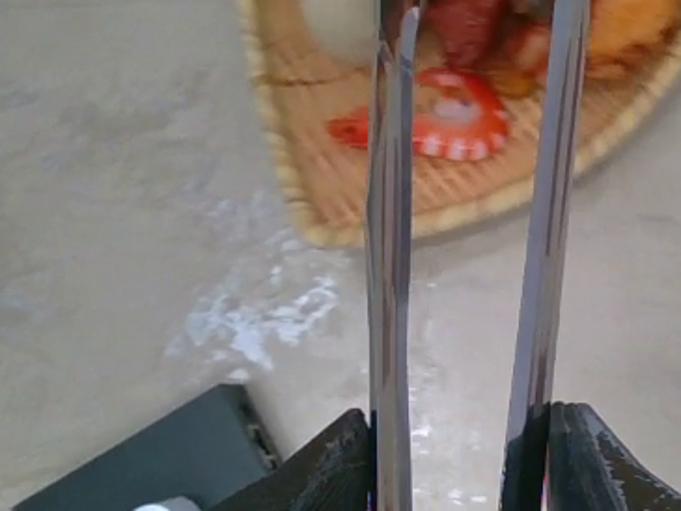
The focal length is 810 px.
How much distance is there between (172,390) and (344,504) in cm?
28.0

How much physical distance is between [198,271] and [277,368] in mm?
58

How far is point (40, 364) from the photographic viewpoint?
0.395m

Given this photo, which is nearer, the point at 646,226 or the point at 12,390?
the point at 646,226

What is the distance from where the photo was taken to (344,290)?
1.194 feet

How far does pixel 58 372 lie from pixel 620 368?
25.0cm

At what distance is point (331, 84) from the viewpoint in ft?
1.185

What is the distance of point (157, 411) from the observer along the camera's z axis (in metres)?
0.377

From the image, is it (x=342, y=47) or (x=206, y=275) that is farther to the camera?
(x=206, y=275)

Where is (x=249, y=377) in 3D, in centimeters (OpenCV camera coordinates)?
(-3.8, 5.4, 36.9)

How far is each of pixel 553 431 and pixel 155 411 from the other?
0.916 ft

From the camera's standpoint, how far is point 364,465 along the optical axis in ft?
0.399

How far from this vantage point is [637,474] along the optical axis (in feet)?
0.330

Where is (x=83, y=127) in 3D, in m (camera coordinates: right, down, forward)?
(-0.116, -0.059, 0.410)

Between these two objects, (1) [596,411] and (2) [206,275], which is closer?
(1) [596,411]

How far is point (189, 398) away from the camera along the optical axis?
37.4cm

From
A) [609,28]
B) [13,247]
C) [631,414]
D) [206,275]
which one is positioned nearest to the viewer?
[609,28]

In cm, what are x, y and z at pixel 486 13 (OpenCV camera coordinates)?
(5.9, -9.8, 32.4)

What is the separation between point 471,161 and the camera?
34.1cm

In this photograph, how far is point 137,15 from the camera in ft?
1.358

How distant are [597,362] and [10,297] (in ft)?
0.879

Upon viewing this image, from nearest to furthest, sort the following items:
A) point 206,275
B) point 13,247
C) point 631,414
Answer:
1. point 631,414
2. point 206,275
3. point 13,247

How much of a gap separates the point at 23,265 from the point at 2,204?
32 millimetres
